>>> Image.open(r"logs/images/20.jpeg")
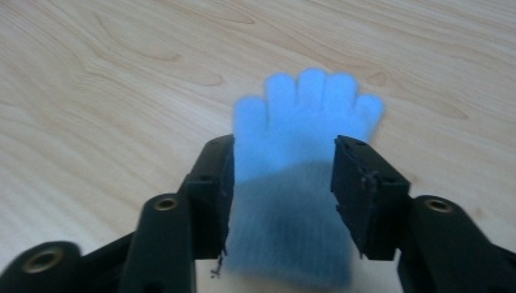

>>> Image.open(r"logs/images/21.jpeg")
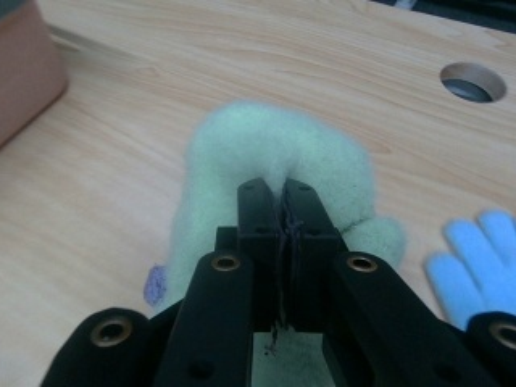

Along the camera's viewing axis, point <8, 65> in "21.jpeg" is 22 cm out.
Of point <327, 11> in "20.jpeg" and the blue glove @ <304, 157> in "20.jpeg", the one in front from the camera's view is the blue glove @ <304, 157> in "20.jpeg".
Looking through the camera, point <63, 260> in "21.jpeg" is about 19 cm away.
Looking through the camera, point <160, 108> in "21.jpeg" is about 26 cm away.
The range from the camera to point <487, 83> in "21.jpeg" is 29 cm.
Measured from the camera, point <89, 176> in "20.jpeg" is 16 cm away.
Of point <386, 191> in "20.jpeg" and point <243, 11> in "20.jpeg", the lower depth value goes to point <386, 191> in "20.jpeg".
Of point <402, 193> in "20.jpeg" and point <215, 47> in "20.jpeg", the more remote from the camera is point <215, 47> in "20.jpeg".
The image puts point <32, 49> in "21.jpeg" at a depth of 23 cm.
